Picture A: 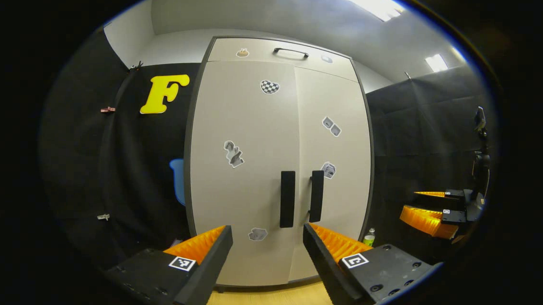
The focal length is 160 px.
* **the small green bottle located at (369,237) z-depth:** 58 centimeters
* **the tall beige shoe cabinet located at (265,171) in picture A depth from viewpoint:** 33 centimeters
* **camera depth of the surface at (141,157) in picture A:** 62 centimeters
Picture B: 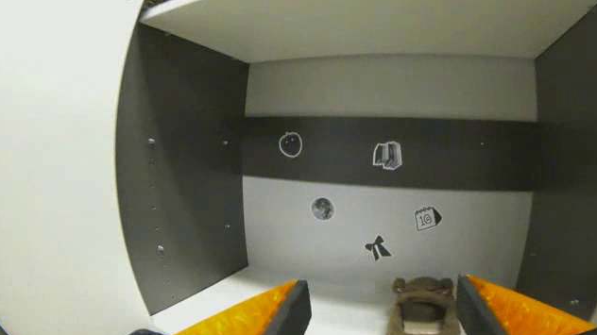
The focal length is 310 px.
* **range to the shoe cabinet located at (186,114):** 42 centimeters
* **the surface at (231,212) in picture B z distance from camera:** 54 centimeters
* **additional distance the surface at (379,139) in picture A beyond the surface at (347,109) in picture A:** 65 centimeters
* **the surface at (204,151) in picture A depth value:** 31 centimeters
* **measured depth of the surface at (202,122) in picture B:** 45 centimeters
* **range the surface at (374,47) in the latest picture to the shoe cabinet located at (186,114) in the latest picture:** 30 centimeters
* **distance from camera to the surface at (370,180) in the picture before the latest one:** 39 centimeters
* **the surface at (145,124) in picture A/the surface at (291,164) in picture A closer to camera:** the surface at (291,164) in picture A
